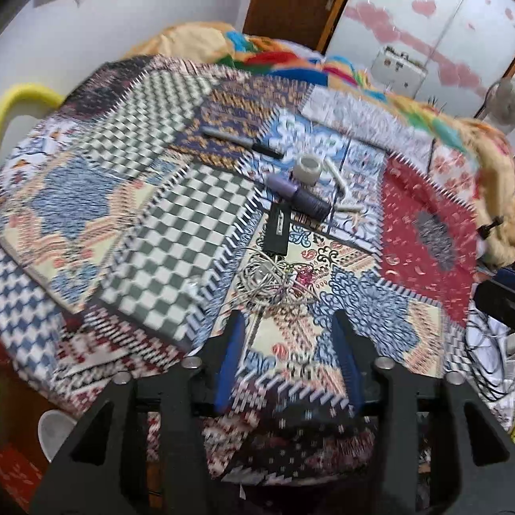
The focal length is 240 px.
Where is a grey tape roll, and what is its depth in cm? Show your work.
Pixel: (308, 168)
Edges: (295, 163), (320, 175)
Size in pixels = √((320 − 295)² + (175 − 163)²) = 28 px
Actual size ≈ 3.5 cm
Distance = focal length × actual size ÷ size in pixels = 240 × 3.5 ÷ 28 = 30.0 cm
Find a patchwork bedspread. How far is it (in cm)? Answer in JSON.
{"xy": [162, 246], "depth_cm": 22.0}
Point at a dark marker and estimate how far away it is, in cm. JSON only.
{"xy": [243, 141], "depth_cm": 31.9}
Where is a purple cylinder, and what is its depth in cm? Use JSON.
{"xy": [298, 196], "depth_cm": 27.2}
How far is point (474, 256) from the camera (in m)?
0.353
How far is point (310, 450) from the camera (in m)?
0.188
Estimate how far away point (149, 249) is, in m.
0.214
